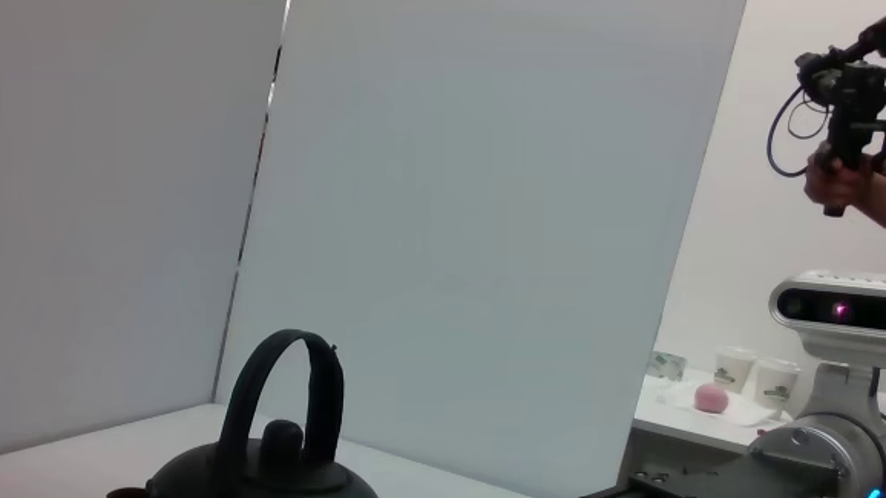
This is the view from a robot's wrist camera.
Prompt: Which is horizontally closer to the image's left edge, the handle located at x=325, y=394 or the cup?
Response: the handle

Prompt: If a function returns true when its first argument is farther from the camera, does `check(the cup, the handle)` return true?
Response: yes

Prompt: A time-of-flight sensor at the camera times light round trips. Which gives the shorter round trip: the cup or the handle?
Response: the handle

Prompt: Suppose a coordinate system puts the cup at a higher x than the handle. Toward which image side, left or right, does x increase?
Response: right

